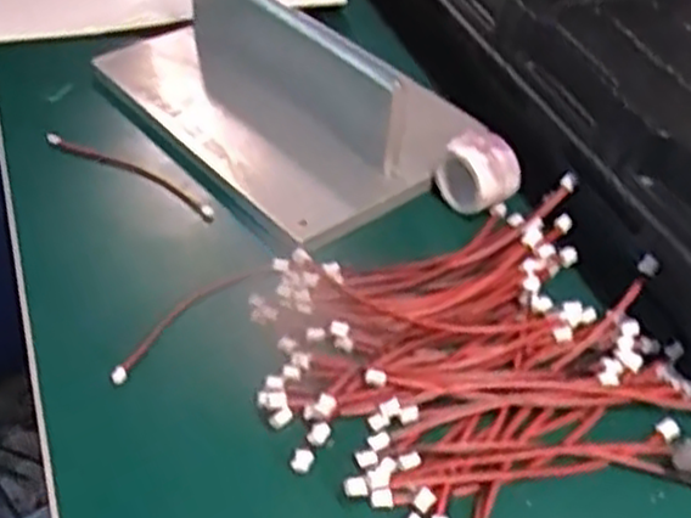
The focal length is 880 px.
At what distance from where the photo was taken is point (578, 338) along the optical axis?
1.213 ft

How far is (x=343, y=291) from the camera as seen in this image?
0.384m

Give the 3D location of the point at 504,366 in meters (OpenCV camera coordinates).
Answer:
(0.064, 0.043, 0.360)

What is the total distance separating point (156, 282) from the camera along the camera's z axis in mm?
394

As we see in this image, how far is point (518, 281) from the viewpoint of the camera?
15.35 inches

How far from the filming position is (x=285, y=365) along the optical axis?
35.7 cm

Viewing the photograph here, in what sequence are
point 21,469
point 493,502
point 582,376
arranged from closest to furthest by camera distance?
point 493,502 → point 582,376 → point 21,469

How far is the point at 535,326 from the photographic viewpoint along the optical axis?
37.3 cm

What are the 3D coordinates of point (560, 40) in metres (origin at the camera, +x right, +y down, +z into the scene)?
(0.103, -0.104, 0.421)

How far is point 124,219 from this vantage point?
0.426 metres

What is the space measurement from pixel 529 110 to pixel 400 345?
0.155m

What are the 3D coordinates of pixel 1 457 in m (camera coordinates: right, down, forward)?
(-0.300, 0.174, 0.766)

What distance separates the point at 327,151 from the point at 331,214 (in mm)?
46

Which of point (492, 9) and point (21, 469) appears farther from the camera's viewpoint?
point (21, 469)

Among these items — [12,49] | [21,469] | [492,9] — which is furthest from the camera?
[21,469]

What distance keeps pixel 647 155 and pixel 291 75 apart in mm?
195

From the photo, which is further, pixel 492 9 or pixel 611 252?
pixel 492 9

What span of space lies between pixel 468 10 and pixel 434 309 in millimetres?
187

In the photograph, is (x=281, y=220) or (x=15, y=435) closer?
(x=281, y=220)

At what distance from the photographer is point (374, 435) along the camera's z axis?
1.103 feet

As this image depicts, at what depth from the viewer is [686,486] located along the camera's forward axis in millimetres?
333

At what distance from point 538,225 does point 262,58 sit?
0.594 feet

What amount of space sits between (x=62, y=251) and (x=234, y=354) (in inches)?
4.46
